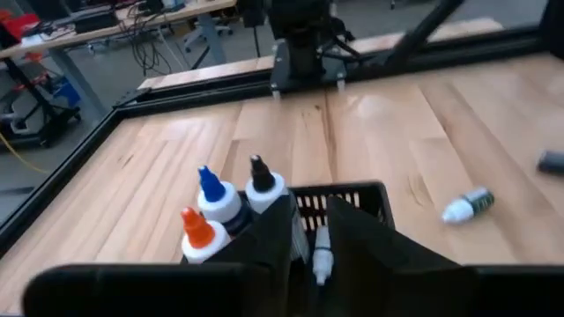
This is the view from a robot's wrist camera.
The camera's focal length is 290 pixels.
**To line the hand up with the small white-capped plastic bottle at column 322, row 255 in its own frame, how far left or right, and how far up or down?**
Right: 2.0 centimeters; down: 9.5 centimeters.

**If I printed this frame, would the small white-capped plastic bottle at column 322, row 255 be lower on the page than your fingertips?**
Yes.

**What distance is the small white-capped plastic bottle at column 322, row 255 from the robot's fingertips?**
Approximately 13.4 centimeters.

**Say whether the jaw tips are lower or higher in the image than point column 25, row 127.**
Lower.

